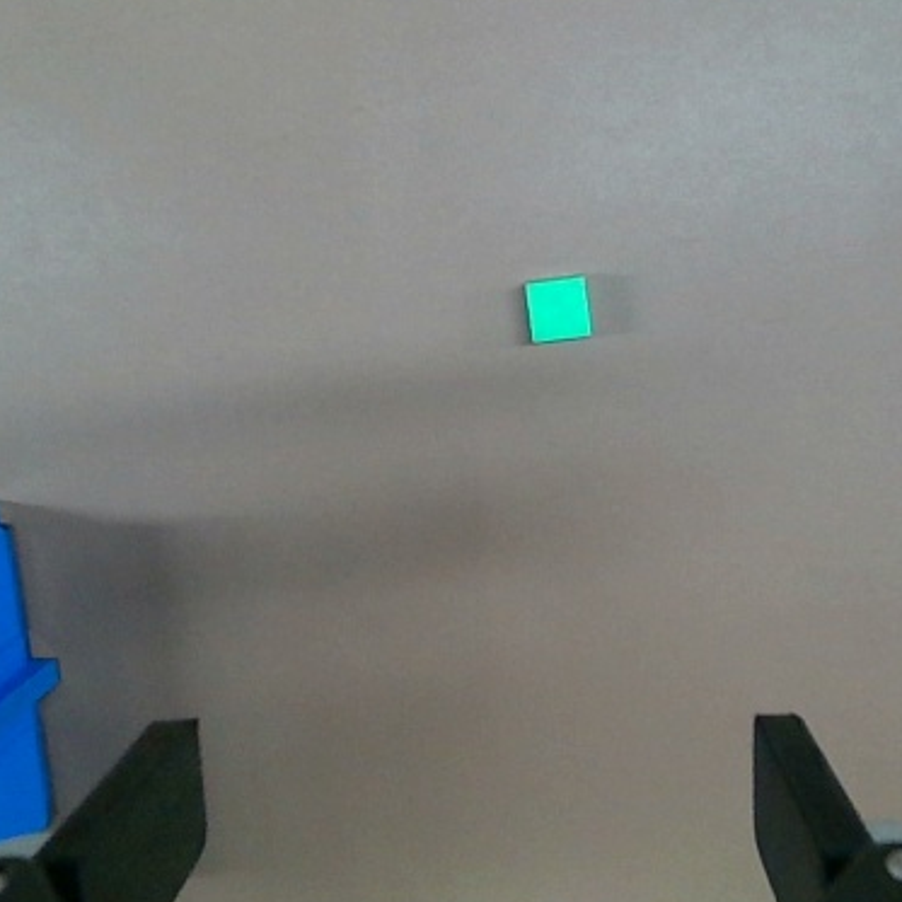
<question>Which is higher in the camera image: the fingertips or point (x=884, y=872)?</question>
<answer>The fingertips</answer>
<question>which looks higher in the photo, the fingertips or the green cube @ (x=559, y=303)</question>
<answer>The green cube @ (x=559, y=303)</answer>
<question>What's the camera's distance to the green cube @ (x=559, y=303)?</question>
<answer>555 mm</answer>
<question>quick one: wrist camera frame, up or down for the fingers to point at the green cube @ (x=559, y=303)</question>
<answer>Up</answer>
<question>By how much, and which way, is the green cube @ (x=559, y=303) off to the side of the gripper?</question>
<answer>26 mm right</answer>
